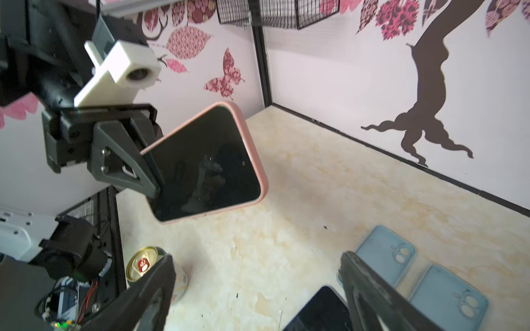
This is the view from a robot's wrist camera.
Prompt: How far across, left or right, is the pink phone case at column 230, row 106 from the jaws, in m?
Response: 0.020 meters left

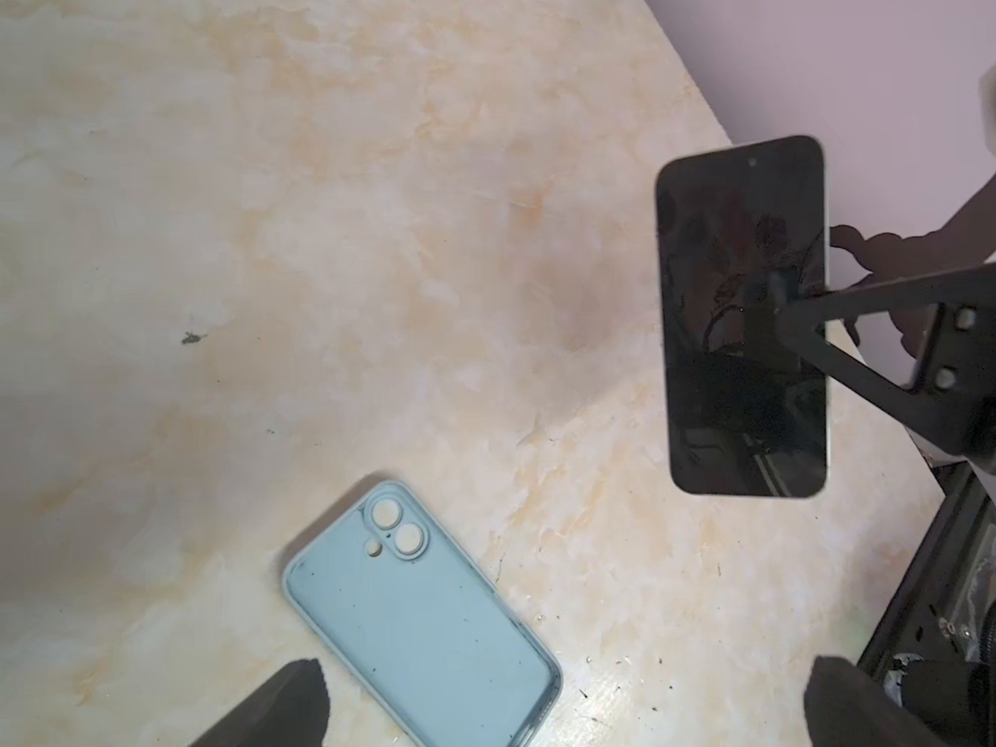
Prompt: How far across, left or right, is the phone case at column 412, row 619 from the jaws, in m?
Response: 0.079 meters left

